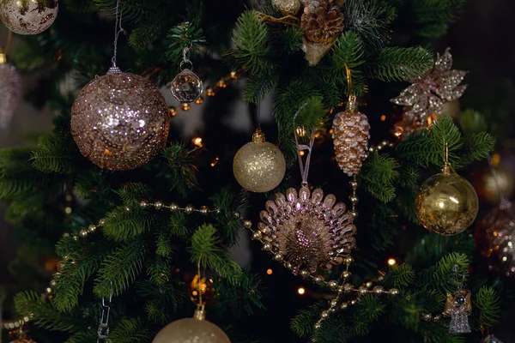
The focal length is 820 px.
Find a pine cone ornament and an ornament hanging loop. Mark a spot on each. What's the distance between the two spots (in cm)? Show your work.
Pine cone ornament: pixel (350, 139), depth ≈ 88.8 cm
Ornament hanging loop: pixel (304, 148), depth ≈ 92.2 cm
Gap in the image plane ≈ 4.9 cm
Depth gap = 92.2 - 88.8 = 3.4 cm
Total distance = sqrt(gap in the image plane^2 + depth gap^2) = sqrt(4.9^2 + 3.4^2) = 6.0 cm
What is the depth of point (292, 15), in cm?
89.3
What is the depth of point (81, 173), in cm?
98.6
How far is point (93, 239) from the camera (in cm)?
94.8
